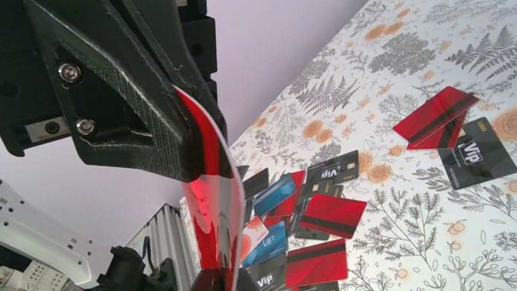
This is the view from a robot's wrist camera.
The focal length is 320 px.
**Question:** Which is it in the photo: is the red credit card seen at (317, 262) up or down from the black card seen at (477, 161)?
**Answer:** Down

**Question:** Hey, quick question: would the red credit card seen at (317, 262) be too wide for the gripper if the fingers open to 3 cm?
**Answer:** Yes

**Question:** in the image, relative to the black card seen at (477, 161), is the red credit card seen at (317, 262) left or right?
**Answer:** Left

